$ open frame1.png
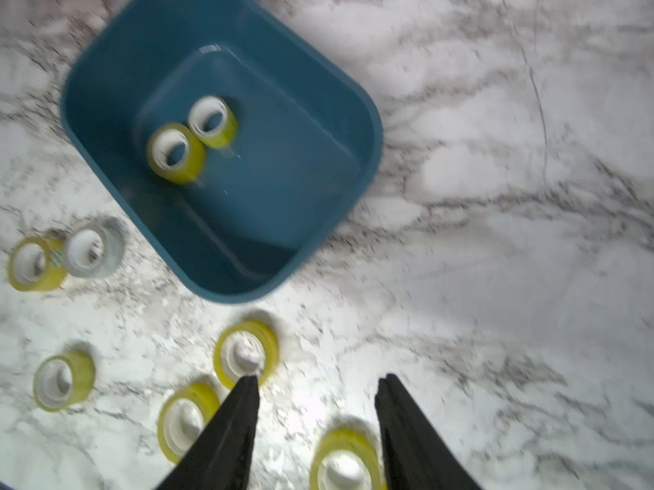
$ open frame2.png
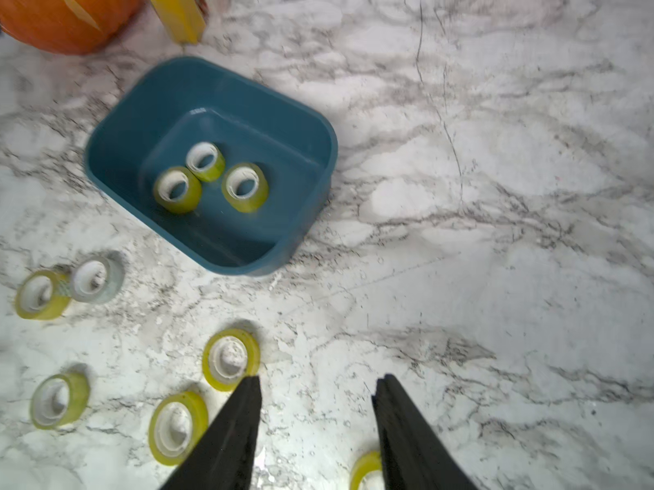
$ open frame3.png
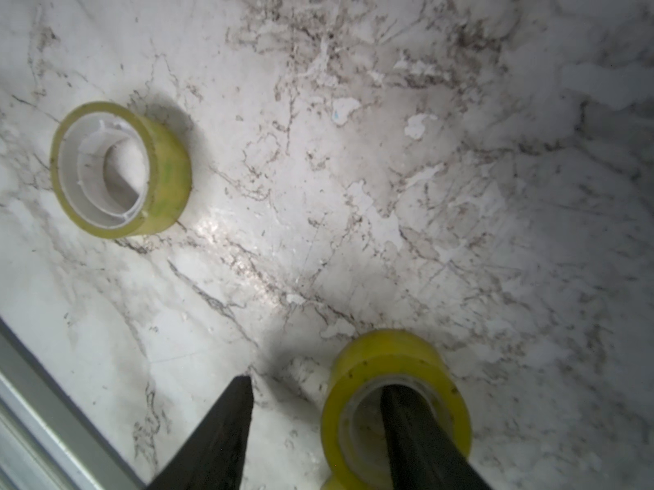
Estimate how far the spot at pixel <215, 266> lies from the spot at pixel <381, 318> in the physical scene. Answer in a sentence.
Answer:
I'd say 0.07m.
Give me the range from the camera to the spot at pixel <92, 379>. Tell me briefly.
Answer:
Looks like 0.12m.
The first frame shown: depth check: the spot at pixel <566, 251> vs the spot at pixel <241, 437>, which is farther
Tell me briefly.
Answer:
The spot at pixel <566, 251>, by depth.
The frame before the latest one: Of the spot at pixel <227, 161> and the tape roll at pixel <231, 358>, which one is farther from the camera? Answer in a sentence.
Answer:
The spot at pixel <227, 161> is further away.
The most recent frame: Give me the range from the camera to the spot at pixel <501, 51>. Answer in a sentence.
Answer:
I'd estimate 0.09m.
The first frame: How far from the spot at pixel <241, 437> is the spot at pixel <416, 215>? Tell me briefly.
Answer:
About 0.19m.
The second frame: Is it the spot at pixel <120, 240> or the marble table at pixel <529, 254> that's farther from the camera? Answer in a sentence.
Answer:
The spot at pixel <120, 240> is further.
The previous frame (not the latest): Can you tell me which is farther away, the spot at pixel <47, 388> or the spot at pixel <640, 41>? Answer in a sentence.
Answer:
I think the spot at pixel <640, 41>.
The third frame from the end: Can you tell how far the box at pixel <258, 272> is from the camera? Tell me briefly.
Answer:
0.24m from the camera.
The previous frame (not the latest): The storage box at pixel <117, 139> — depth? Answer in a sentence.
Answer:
It's about 0.30m away.
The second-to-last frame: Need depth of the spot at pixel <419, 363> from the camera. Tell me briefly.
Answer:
Looks like 0.25m.
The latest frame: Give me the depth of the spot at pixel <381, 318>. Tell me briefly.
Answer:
Estimated at 0.10m.
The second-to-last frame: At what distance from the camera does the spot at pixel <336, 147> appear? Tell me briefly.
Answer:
0.24m from the camera.
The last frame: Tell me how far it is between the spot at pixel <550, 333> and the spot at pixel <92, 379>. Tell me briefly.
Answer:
0.18m or so.
